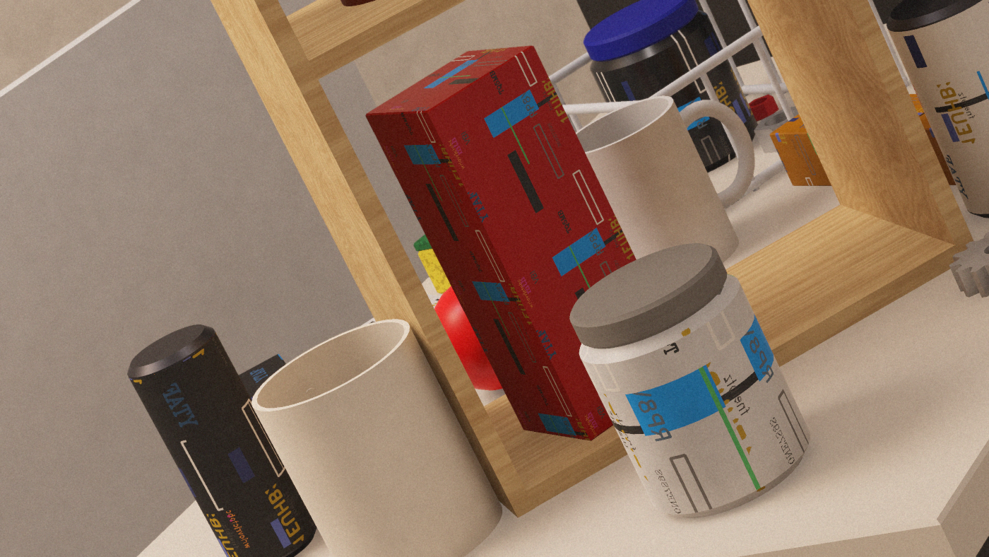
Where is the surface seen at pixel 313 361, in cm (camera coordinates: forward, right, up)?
(142.7, -9.6, -4.4)

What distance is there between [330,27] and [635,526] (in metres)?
0.298

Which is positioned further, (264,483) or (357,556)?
(264,483)

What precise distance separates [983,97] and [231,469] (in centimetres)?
45.1

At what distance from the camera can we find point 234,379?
1.472m

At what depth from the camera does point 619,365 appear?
1.257 m

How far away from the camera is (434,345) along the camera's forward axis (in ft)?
4.473

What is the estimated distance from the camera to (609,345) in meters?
1.258

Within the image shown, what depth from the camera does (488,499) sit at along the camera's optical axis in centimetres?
139.5

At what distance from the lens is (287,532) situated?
148.2 cm

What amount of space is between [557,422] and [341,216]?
158 mm

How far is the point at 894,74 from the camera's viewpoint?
1407mm

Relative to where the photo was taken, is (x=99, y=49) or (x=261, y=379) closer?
(x=261, y=379)

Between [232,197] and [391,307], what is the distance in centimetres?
65.8

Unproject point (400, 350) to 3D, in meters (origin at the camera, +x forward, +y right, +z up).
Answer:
(1.361, -0.047, -0.036)

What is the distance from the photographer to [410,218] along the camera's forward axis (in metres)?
2.223

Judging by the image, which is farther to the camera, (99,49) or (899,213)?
(99,49)
